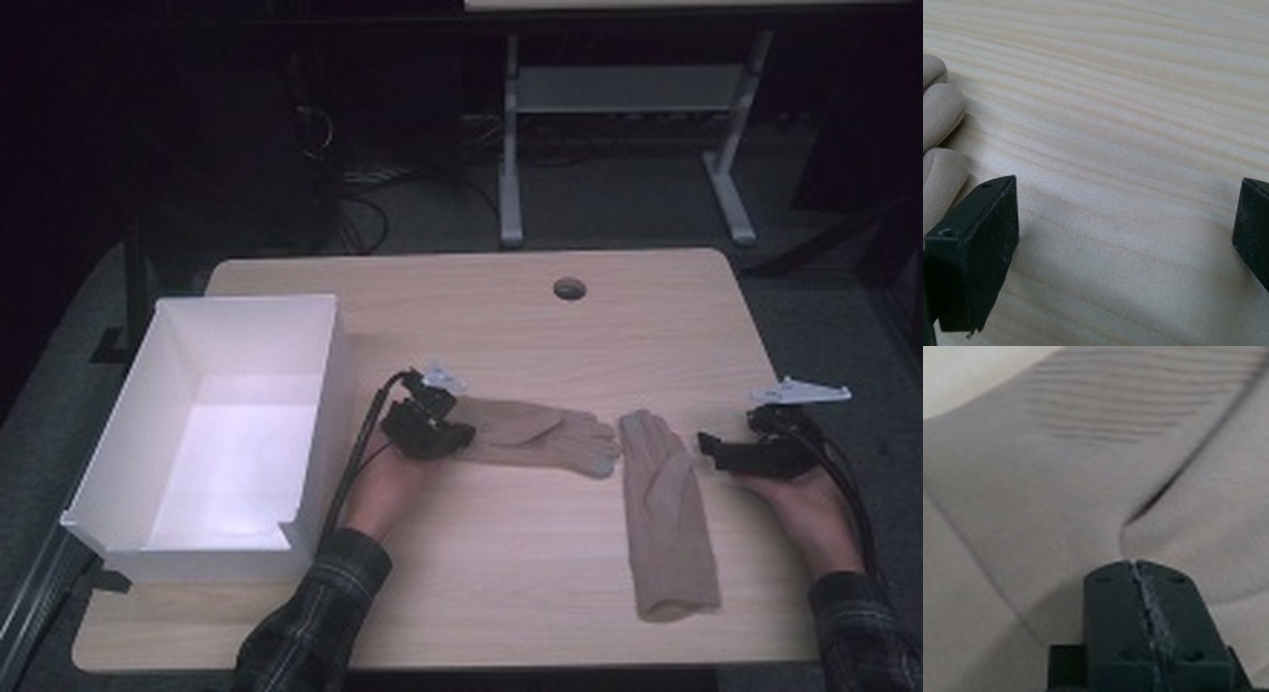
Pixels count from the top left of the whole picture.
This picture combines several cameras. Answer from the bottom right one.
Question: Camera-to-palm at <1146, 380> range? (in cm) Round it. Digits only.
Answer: 13

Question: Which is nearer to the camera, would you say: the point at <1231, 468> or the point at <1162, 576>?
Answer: point at <1162, 576>

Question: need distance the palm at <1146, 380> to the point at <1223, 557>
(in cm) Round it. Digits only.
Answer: 4

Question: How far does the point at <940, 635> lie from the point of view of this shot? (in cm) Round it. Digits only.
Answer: 9

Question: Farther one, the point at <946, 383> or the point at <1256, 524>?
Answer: point at <946, 383>

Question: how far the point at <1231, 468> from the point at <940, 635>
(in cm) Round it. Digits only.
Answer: 6

